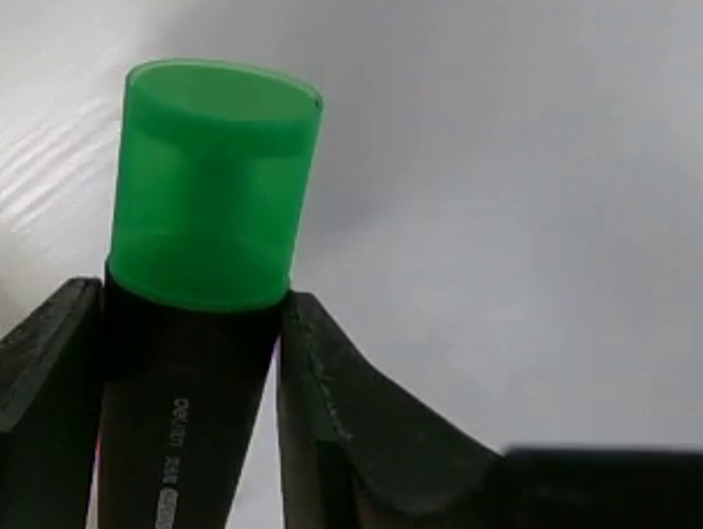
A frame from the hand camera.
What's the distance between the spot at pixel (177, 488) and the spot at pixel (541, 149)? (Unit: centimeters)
Approximately 18.3 cm.
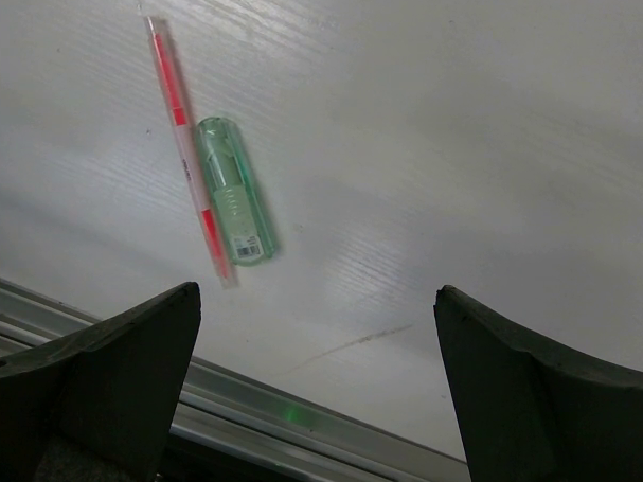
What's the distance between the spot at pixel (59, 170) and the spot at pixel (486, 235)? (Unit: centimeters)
Approximately 25.2 cm.
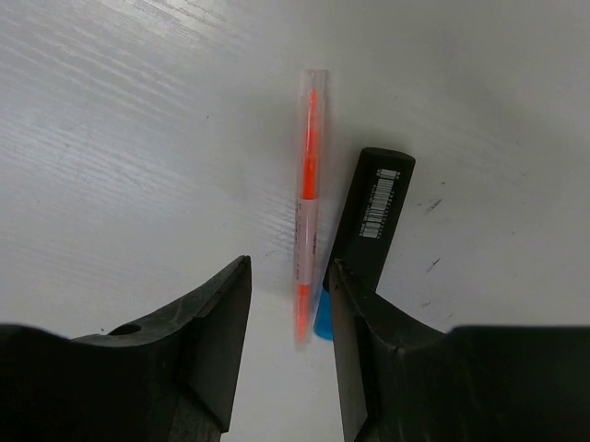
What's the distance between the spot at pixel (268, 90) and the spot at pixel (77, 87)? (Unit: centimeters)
Approximately 7.2 cm.
